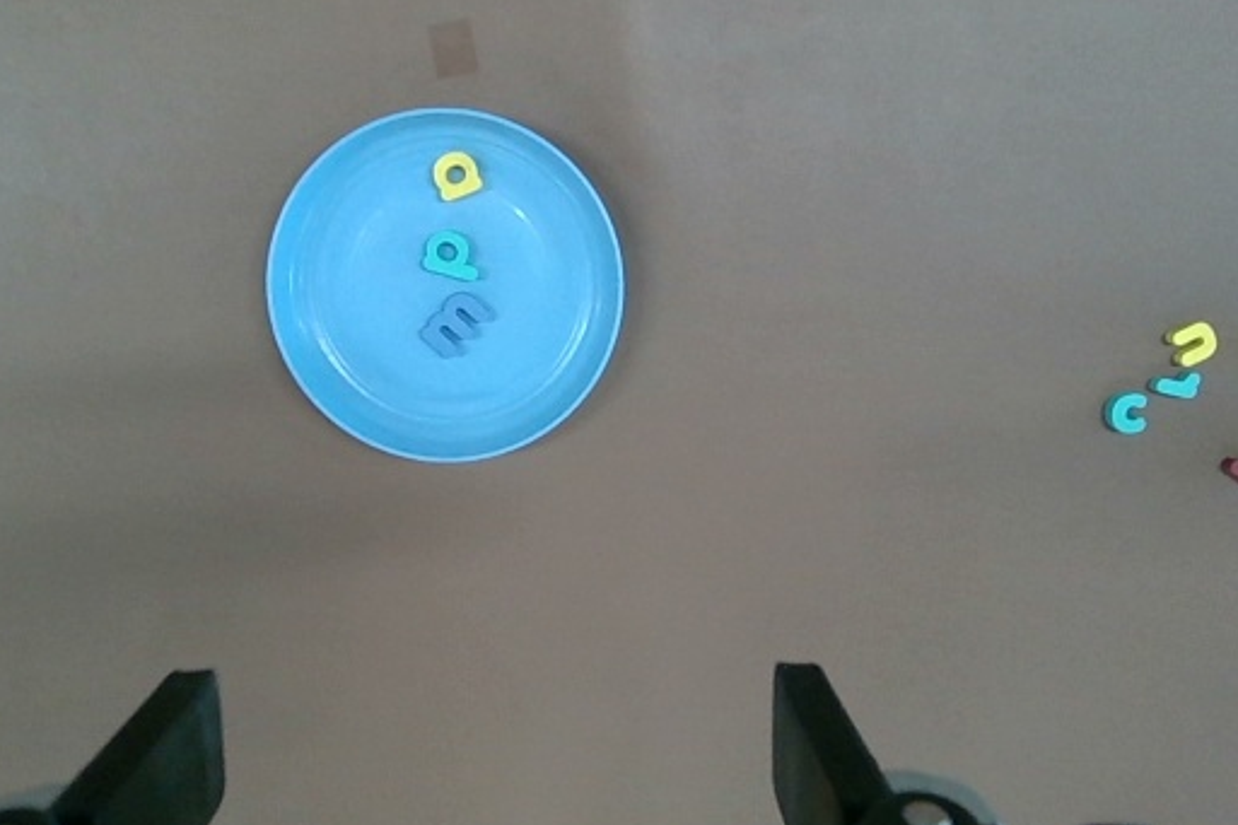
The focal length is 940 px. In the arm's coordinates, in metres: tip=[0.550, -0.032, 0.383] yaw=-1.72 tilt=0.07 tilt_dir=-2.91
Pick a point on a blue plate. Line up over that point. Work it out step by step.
Blue plate: at (447, 314)
Going straight down, the gripper lands at: (525, 337)
Error right in the picture ≈ -0.044 m
Error up in the picture ≈ 0.015 m
Picture right, in the arm's axes = (cos(yaw), sin(yaw)) = (cos(-1.72), sin(-1.72)) = (-0.149, -0.989)
Picture up, in the arm's axes = (-sin(yaw), cos(yaw)) = (0.989, -0.149)
Move = error right · picture right + error up · picture up = -0.044 · (-0.149, -0.989) + 0.015 · (0.989, -0.149) = (0.021, 0.041) m
Target = tip + move = (0.550, -0.032) + (0.021, 0.041) = (0.571, 0.009) m
Distance to move = √(0.021² + 0.041²) = 0.046 m
Lined up before the move (within 0.02 m)? 0.046 ≥ 0.02, so no
